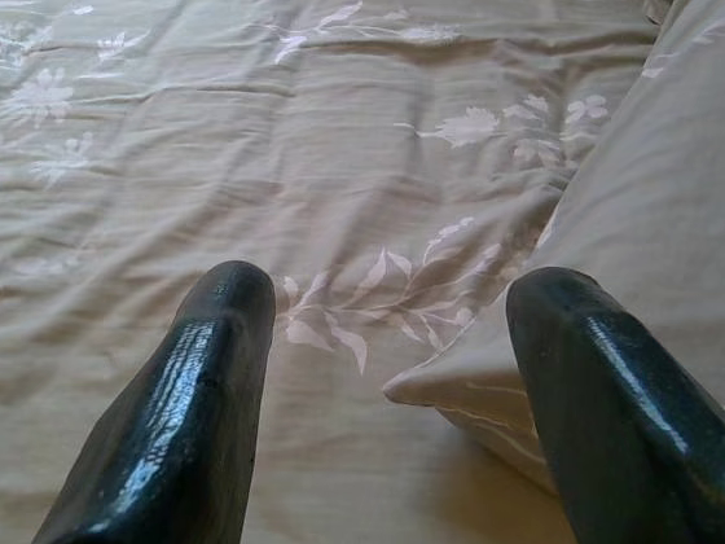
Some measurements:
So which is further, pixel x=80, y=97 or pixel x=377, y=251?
pixel x=80, y=97
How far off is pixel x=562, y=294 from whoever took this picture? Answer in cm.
approx. 9.0 cm
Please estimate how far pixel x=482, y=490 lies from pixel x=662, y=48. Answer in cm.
approx. 43.4 cm
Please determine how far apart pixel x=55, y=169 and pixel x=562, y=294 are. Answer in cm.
approx. 49.7 cm
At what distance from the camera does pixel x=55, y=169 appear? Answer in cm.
approx. 46.3 cm
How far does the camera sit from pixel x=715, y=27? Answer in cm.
approx. 43.6 cm
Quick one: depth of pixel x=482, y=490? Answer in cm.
approx. 31.3 cm
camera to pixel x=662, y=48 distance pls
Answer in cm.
approx. 48.0 cm
